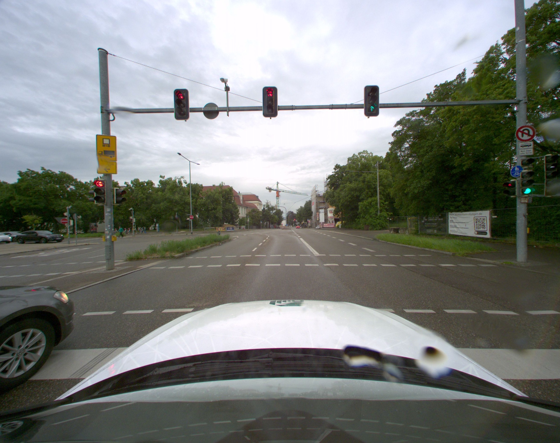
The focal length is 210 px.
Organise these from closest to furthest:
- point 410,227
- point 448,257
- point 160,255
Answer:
point 448,257 → point 160,255 → point 410,227

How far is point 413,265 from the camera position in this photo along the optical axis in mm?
7395

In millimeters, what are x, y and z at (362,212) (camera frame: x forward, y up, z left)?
(35392, 1213, -13344)

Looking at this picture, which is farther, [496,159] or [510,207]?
[510,207]

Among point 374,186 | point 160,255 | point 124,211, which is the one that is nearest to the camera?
point 160,255

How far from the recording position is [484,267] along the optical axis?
694 cm

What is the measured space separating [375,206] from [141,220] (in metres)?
49.4

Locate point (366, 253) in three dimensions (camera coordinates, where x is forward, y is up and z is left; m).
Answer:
(10.18, -1.59, -4.02)

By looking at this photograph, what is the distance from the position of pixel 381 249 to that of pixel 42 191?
5841 centimetres

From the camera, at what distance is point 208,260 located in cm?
871

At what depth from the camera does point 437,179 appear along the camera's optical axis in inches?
666

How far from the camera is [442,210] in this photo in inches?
746

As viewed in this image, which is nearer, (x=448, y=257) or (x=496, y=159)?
(x=448, y=257)

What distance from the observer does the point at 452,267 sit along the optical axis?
7094 millimetres

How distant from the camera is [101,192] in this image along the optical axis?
5616cm

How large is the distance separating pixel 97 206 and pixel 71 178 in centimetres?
713

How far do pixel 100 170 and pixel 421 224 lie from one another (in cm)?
2361

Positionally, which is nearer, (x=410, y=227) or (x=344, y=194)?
(x=410, y=227)

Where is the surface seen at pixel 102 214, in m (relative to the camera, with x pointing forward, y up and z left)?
(50.80, 1.35, 43.92)

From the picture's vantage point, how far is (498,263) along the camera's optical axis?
7578mm

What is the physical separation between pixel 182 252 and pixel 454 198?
1954 cm

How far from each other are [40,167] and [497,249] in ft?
219

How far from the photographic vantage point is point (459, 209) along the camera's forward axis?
51.6ft
